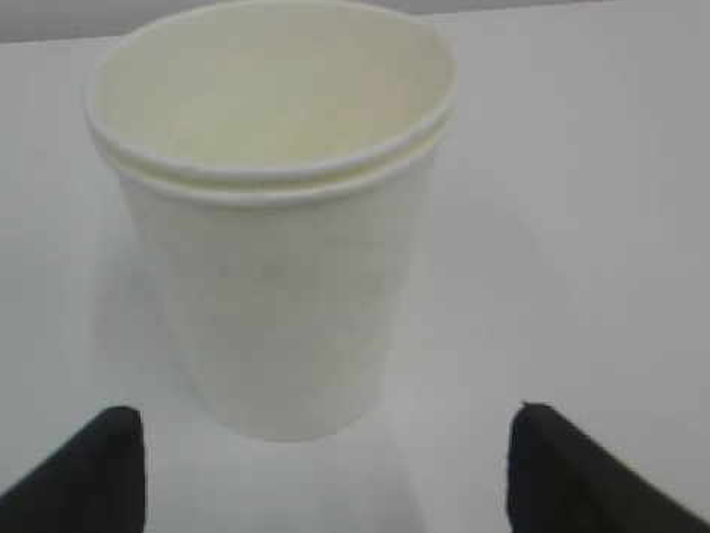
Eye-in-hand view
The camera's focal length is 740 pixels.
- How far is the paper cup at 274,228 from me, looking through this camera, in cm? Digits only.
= 13
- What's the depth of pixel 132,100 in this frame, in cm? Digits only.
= 15
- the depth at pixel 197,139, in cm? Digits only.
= 17
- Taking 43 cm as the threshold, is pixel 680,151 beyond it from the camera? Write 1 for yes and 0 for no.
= 0
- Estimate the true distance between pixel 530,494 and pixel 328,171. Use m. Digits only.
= 0.06
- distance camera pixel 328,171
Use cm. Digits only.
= 12
